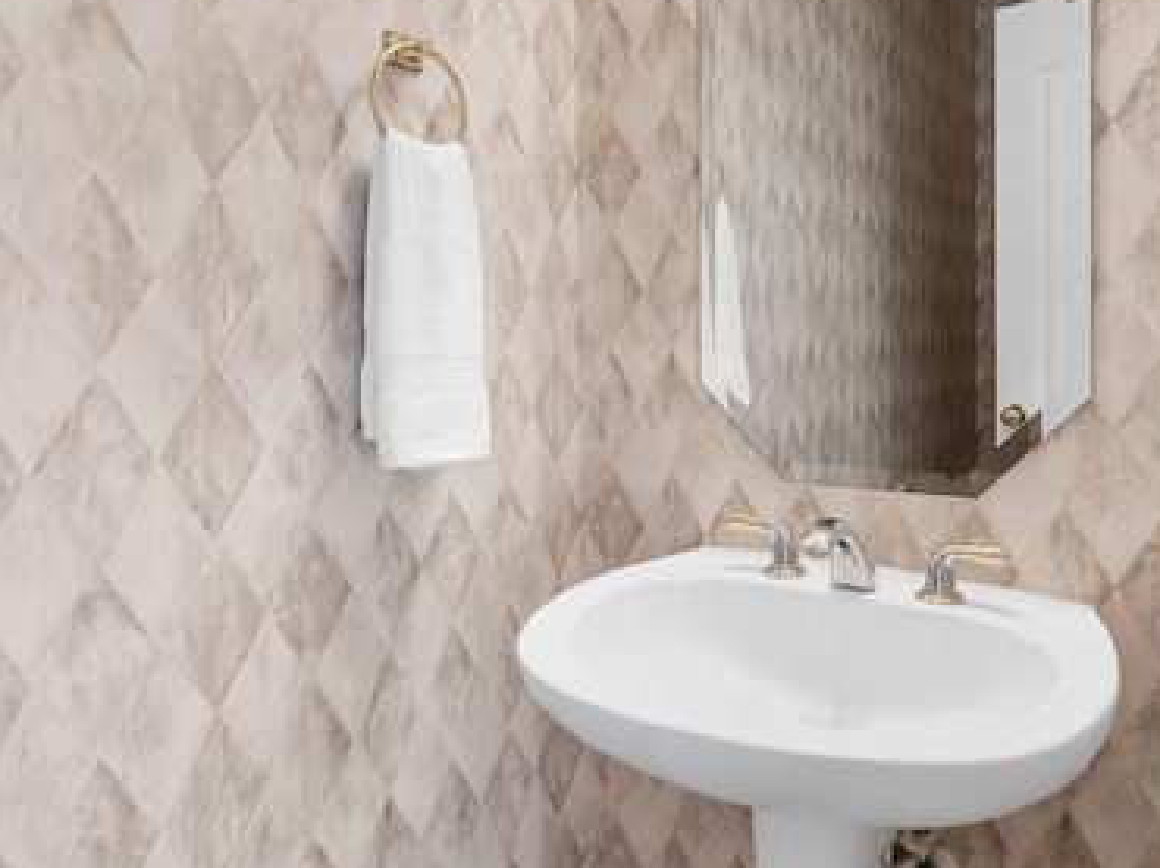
> In the actual world, the octagonal mirror near [901, 101] is how far from the folded towel near [421, 308] in metres?
0.60 m.
> Please compute the straight-line distance between the surface at [848, 380] and the surface at [221, 493]. In metres, please.
0.72 m.
> Is it more than 2 m from the camera to the folded towel near [421, 308]?
No.
